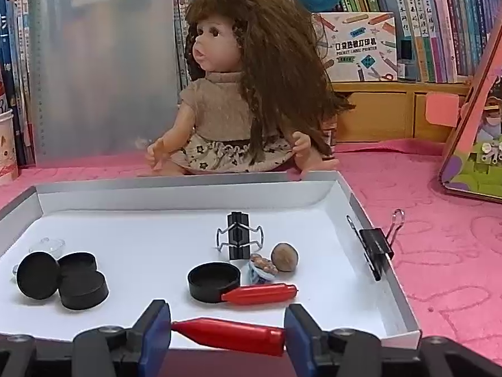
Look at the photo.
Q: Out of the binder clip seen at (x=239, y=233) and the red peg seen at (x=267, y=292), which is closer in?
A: red peg
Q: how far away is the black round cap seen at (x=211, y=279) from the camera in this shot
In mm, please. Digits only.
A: 271
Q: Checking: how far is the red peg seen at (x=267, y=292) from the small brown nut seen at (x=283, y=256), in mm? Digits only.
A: 38
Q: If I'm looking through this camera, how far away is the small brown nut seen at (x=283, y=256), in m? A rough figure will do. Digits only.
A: 0.28
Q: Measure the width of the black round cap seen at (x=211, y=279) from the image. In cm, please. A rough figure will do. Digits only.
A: 3
